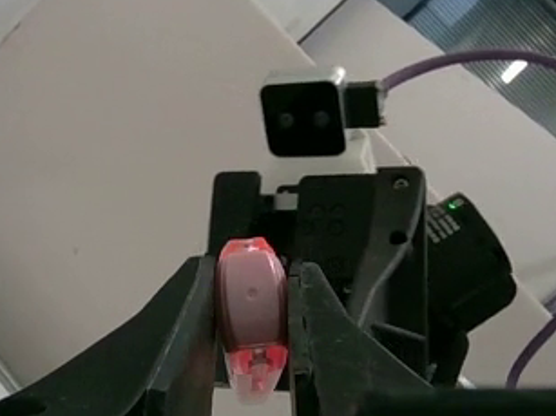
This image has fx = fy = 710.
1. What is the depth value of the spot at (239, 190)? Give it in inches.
Close to 13.3 inches.
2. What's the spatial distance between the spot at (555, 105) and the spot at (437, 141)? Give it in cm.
My estimate is 243.5 centimetres.
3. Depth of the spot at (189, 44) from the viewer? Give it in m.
Its depth is about 0.913 metres.
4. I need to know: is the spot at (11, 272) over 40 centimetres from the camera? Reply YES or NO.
YES
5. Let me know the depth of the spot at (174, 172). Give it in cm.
The depth is 92.9 centimetres.
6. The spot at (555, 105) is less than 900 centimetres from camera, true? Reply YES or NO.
YES
